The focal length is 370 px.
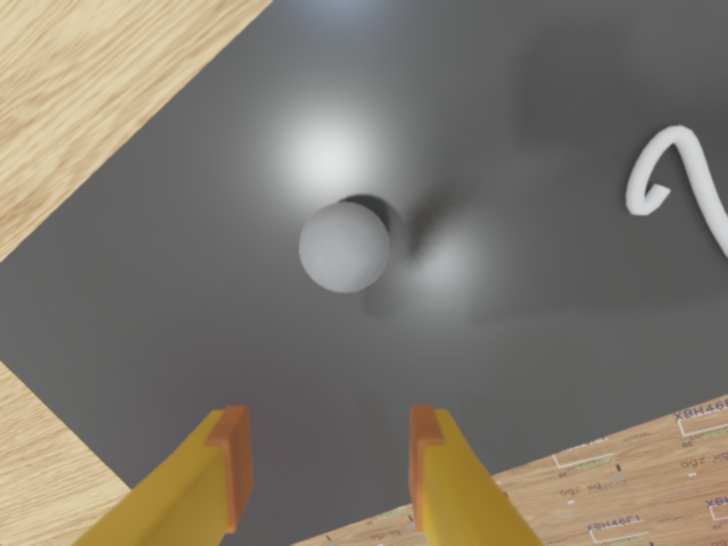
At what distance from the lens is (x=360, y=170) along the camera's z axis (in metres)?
0.183

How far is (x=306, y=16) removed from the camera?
0.163m

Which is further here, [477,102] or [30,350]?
[30,350]

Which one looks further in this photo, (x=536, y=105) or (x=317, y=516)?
(x=317, y=516)

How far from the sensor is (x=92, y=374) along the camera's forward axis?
25.6 centimetres

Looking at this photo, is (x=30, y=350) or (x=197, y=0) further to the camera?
(x=30, y=350)

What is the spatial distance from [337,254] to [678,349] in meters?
0.185

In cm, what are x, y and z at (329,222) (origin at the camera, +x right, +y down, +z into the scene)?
(-1.5, -2.2, 15.7)

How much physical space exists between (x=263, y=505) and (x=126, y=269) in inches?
7.80

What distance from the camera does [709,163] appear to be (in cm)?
16.0

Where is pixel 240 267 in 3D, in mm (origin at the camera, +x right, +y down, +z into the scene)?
(-71, -3, 211)

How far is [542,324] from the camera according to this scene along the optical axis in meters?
0.197

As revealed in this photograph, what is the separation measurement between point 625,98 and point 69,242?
30.2 cm

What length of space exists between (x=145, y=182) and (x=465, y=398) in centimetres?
22.1

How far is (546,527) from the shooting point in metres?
1.083

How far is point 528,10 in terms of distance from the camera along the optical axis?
0.496 feet

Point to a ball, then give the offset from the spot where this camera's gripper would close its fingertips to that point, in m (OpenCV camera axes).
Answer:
(344, 247), offset (0.001, -0.061, 0.046)

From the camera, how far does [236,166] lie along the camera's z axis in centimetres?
19.1
